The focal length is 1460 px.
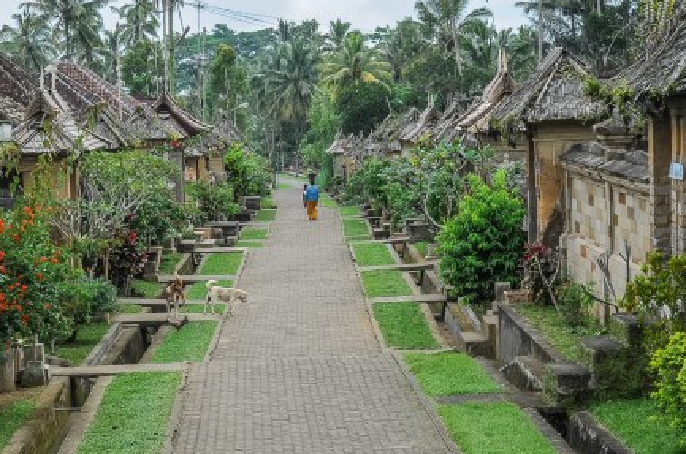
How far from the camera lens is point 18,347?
18.6 m

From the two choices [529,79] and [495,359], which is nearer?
[495,359]

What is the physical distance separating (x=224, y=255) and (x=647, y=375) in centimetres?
2677

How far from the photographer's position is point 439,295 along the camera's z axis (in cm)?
2955

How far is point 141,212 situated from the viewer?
35001 mm

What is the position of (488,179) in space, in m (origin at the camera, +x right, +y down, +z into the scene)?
(3.70, -1.20, 37.22)

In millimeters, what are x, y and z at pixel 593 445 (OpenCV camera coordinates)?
(2593, 2265, 15129)

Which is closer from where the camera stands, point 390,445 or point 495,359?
point 390,445

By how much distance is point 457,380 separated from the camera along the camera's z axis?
63.9 ft

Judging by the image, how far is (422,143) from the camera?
4514 cm

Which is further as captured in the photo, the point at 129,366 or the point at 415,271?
the point at 415,271

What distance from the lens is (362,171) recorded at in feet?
220

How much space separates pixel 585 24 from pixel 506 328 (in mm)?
50361

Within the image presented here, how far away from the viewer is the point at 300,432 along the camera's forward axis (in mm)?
16703

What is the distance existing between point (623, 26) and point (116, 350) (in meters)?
49.3

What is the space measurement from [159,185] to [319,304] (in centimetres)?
510

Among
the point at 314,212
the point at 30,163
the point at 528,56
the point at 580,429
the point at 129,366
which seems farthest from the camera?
the point at 528,56

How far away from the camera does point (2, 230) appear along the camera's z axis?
54.0ft

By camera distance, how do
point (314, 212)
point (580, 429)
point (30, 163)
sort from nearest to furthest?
point (580, 429) → point (30, 163) → point (314, 212)

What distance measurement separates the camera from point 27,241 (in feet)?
55.2

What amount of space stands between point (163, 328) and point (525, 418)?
1224 cm

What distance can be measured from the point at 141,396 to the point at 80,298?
11.5 feet

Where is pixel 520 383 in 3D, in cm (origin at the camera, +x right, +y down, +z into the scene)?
(235, 207, 1931)
